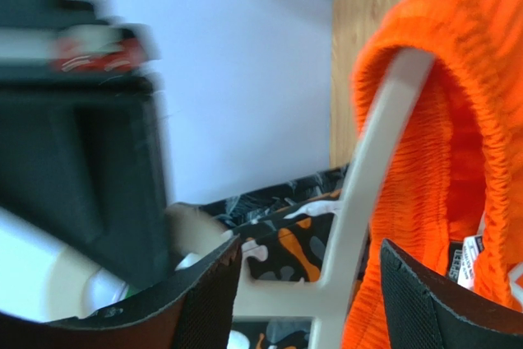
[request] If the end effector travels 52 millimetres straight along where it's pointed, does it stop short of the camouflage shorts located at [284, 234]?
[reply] Yes
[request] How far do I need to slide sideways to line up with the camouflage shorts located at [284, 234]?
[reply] Left: 2.2 centimetres
